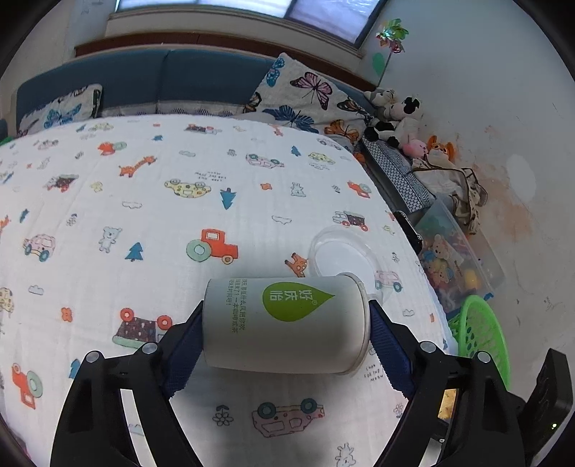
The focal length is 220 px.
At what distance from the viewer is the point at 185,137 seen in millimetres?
257

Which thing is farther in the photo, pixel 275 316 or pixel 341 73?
pixel 341 73

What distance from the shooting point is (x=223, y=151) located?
0.868 feet

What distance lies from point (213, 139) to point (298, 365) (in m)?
0.294

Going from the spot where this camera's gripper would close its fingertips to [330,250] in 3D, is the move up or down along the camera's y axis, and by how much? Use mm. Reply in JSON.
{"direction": "up", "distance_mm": 28}

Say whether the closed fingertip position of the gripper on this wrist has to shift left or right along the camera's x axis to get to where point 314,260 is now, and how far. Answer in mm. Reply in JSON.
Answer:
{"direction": "right", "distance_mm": 27}

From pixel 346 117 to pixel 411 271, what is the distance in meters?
0.946

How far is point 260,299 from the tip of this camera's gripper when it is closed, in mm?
30

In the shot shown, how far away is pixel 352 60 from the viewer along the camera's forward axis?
1299 mm

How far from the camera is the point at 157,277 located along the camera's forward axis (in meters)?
0.147

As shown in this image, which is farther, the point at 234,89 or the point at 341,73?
the point at 341,73

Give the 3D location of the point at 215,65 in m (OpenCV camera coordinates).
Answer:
(-0.313, -0.788, 0.700)

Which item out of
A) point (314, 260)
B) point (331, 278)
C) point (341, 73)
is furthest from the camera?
point (341, 73)

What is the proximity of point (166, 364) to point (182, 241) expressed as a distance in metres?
0.129

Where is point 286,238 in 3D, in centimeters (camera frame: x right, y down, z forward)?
(0.0, -0.6, 21.6)

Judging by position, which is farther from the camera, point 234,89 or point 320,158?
point 234,89

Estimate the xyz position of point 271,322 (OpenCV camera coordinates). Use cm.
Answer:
(-0.7, 3.7, 9.9)

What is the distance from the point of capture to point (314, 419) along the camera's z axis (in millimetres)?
124

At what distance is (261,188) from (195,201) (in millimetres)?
77

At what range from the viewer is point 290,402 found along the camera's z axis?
12.8cm

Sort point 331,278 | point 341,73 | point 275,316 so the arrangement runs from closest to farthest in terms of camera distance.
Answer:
point 275,316
point 331,278
point 341,73

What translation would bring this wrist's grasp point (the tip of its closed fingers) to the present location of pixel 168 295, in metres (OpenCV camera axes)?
(-0.087, 0.002, 0.013)

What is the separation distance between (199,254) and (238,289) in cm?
8.1

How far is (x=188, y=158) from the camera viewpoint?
23.5 cm

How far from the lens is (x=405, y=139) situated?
929 mm

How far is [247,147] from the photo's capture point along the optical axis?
0.289 m

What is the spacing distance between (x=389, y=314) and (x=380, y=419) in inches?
4.30
